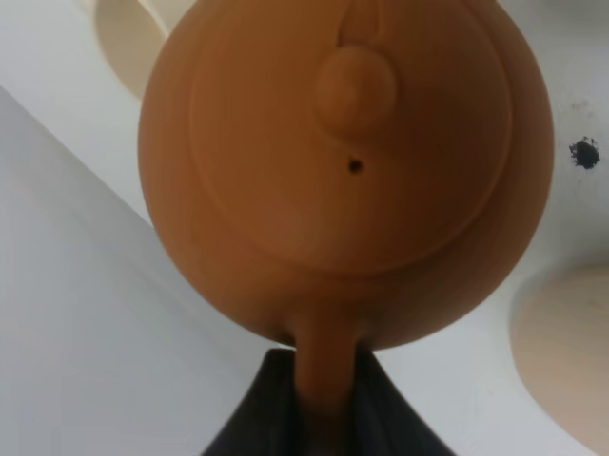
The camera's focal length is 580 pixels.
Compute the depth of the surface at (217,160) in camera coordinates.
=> Roughly 9.2 cm.
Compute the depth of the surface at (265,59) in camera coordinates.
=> Roughly 9.1 cm.
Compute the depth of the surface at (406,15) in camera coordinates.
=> Roughly 9.1 cm.
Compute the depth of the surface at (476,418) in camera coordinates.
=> Roughly 32.3 cm.
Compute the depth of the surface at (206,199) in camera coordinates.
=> Roughly 9.3 cm.
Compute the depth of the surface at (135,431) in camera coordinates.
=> Roughly 40.8 cm.
